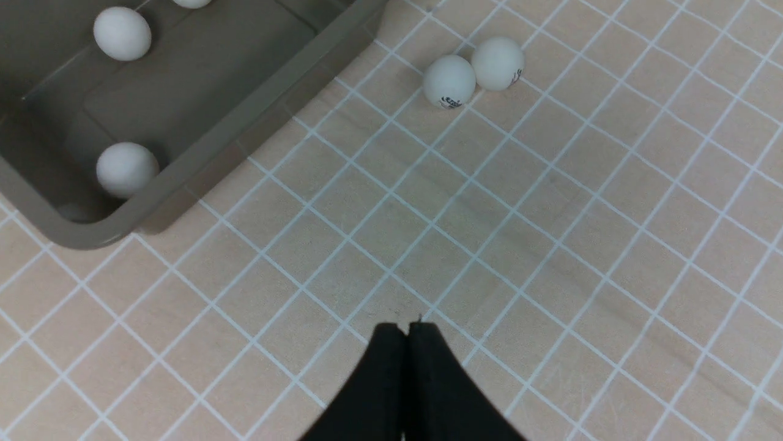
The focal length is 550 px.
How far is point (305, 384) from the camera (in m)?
0.35
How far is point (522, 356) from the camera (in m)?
0.36
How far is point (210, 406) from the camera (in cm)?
35.0
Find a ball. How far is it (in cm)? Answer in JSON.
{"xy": [498, 57], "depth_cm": 39.7}
